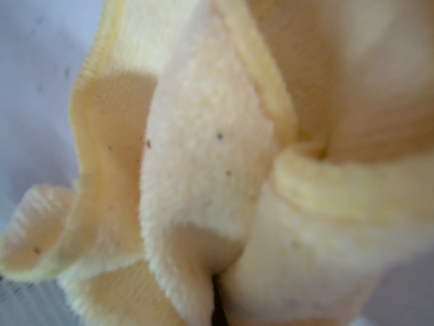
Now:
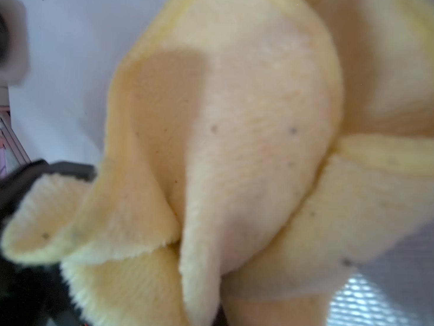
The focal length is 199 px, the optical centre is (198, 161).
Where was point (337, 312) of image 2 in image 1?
out of view
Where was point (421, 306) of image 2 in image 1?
out of view
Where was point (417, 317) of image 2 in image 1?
out of view
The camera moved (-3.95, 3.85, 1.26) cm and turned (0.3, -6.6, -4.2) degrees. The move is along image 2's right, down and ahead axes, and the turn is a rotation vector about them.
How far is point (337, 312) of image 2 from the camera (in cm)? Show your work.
Same point in image 1: out of view, so can't triangulate
Depth by eye ~ 9.1 cm
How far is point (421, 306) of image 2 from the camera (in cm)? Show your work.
Same point in image 1: out of view, so can't triangulate
Depth by eye ~ 7.3 cm
